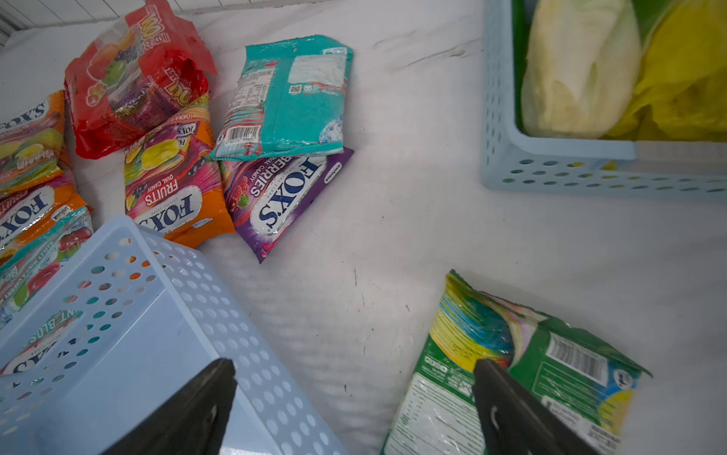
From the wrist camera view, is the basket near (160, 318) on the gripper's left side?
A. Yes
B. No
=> A. Yes
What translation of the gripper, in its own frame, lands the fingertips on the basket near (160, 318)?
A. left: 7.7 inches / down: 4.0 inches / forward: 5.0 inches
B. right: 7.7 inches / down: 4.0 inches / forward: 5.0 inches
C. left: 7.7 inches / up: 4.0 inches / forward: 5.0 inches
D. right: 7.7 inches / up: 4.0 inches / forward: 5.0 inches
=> A. left: 7.7 inches / down: 4.0 inches / forward: 5.0 inches
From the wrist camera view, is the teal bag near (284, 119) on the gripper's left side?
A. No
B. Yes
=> B. Yes
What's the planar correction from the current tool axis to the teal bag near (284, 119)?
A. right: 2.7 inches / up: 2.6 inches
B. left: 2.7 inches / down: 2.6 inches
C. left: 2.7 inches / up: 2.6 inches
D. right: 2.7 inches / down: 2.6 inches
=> C. left: 2.7 inches / up: 2.6 inches
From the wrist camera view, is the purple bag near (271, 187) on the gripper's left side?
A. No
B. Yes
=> B. Yes
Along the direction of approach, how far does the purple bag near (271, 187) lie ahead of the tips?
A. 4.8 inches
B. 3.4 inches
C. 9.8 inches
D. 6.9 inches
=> D. 6.9 inches
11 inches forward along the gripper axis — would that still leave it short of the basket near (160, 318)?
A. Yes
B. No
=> B. No
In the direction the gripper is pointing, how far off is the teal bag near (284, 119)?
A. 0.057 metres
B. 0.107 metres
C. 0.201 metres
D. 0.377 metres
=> C. 0.201 metres
